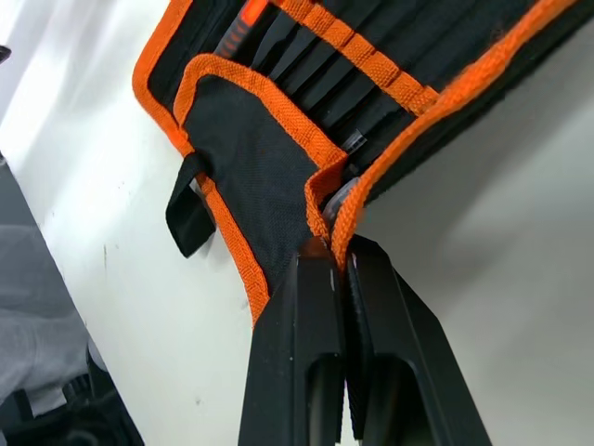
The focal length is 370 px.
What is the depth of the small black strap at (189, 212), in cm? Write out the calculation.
Physical size ≈ 4.6 cm
Edge pixels: (183, 160), (194, 252)
Size in the image = √((194 − 183)² + (252 − 160)²) = 93 px
Distance = focal length × physical size ÷ size in the image = 370 × 4.6 ÷ 93 = 18.3 cm
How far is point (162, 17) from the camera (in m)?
0.193
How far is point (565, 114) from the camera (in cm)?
10.3
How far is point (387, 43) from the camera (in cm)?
11.9
